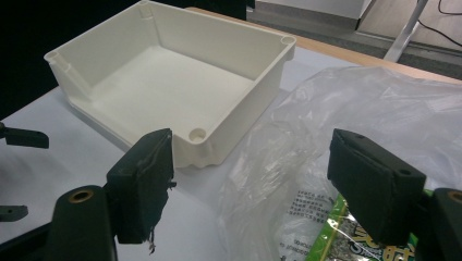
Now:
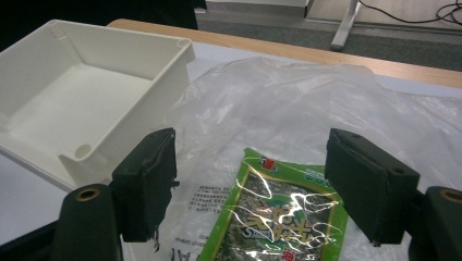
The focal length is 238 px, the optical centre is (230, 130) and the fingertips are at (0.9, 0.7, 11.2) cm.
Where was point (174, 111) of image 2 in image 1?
[283, 109]
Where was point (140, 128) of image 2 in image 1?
[240, 120]
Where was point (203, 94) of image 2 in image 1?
[313, 95]
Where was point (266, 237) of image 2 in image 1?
[374, 256]
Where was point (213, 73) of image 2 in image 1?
[325, 76]
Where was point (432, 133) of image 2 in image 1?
out of view
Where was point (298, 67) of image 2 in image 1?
[428, 84]
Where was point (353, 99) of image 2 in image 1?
out of view
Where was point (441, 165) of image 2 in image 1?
out of view
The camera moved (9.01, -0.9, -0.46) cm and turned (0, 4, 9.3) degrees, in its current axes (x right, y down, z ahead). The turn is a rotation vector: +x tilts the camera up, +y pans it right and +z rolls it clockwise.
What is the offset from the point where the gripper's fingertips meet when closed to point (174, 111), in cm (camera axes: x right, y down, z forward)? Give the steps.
Same point in image 1: (283, 109)
Lens distortion: small
Without the rotation = (283, 109) rotated by (0, -4, -9.3) degrees = (262, 102)
Parallax in x = 262 − 174 = 88 px
Pixels from centre = 262 − 230 = 32 px
Depth = (focal length × move right − pixels from centre × move ahead) / parallax = (238 × 9.01 − 32 × (-0.46)) / 88 = (2144.38 − (-14.72)) / 88 = 2159.1 / 88 = 24.5 cm
Right of the camera = (x − centre x) × depth / focal length = (174 − 230) × 24.5 / 238 = -5.8 cm
Down from the camera = (y − centre y) × depth / focal length = (111 − 130) × 24.5 / 238 = -2.0 cm
Offset = (right, down, depth) − fingertips = (-5.8, -2.0, 24.5) − (0.9, 0.7, 11.2) = (-6.7, -2.7, 13.3) cm
Would the fingertips close on that exact spot? no
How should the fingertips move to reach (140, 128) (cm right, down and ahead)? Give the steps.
Same point in image 1: (240, 120)
Lens distortion: small
Without the rotation = (240, 120) rotated by (0, -4, -9.3) degrees = (222, 120)
Parallax in x = 222 − 140 = 82 px
Pixels from centre = 222 − 230 = -8 px
Depth = (focal length × move right − pixels from centre × move ahead) / parallax = (238 × 9.01 − (-8) × (-0.46)) / 82 = (2144.38 − 3.68) / 82 = 2140.7 / 82 = 26.1 cm
Right of the camera ≈ -10.0 cm
Down from the camera ≈ -0.1 cm
Offset = (right, down, depth) − fingertips = (-10.0, -0.1, 26.1) − (0.9, 0.7, 11.2) = (-10.9, -0.8, 14.9) cm
Would the fingertips close on that exact spot? no
